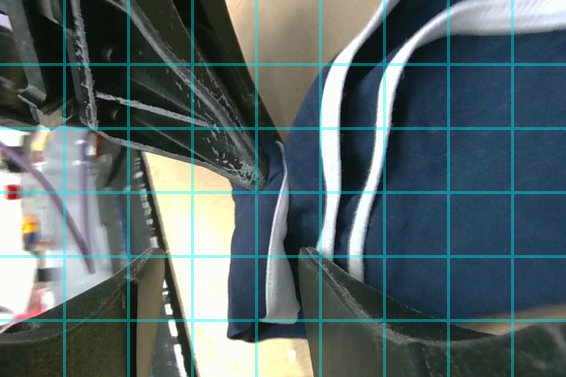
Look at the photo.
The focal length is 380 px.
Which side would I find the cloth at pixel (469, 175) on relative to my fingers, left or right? The cloth at pixel (469, 175)? right.
